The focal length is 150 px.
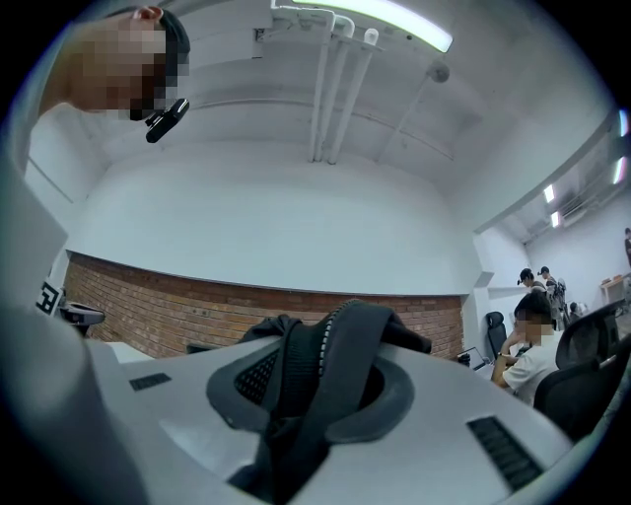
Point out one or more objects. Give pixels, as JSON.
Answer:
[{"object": "jacket", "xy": [324, 345]}]

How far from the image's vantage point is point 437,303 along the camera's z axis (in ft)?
3.961

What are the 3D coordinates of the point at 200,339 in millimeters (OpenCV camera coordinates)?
(-807, 586, 811)

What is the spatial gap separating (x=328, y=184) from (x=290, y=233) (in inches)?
25.69

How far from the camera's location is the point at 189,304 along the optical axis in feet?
2.889

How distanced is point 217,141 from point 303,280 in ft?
6.598

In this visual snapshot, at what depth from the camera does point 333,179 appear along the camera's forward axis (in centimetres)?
138.8

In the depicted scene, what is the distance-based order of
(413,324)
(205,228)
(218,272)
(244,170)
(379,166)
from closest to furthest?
(218,272), (205,228), (413,324), (244,170), (379,166)

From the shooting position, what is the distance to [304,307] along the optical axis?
1.029 metres

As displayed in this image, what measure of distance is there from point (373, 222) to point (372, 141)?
1074mm

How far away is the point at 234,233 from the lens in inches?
40.17

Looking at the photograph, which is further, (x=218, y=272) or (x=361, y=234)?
(x=361, y=234)

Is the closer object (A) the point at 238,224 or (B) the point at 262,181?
(A) the point at 238,224

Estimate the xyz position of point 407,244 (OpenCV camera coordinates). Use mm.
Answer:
(853, -113, 1250)

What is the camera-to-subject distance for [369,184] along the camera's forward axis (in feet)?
4.756

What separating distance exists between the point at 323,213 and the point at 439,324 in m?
1.528

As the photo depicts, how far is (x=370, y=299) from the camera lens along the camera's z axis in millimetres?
1123

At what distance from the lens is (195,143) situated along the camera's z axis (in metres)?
1.342
